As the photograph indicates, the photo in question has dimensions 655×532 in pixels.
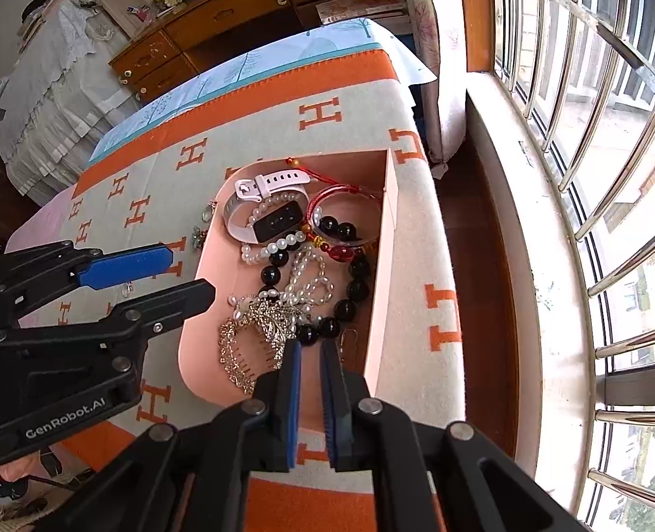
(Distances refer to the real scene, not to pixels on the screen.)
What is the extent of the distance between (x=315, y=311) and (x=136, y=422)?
8.58 inches

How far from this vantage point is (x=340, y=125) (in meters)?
0.274

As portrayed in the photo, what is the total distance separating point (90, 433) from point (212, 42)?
1.402 metres

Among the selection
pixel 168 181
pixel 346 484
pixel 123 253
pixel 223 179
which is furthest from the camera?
pixel 168 181

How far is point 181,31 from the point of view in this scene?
794 mm

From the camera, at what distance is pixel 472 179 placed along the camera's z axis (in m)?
0.883

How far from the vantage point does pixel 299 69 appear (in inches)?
13.40

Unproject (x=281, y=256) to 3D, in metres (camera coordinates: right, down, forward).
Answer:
(-0.034, -0.007, 0.221)

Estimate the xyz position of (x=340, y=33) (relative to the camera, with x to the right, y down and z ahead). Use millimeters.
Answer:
(27, -359, 360)

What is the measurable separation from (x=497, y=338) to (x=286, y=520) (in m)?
0.721

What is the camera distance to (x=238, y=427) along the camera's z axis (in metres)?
0.069

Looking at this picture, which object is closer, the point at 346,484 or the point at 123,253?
the point at 123,253

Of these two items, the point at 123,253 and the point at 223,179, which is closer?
the point at 123,253

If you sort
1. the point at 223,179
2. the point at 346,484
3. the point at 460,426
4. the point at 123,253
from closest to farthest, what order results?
the point at 460,426 < the point at 123,253 < the point at 346,484 < the point at 223,179

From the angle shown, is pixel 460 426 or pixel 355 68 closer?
pixel 460 426

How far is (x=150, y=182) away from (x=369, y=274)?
335mm

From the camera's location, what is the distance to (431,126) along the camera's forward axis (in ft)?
2.505

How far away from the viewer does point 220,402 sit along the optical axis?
17.0 centimetres

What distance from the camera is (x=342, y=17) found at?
59.6 centimetres

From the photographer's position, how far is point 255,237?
24.1 centimetres

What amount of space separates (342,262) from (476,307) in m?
0.677

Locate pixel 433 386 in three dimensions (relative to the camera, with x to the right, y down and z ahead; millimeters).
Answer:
(68, 76, 170)

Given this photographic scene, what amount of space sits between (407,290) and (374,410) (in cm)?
13.0
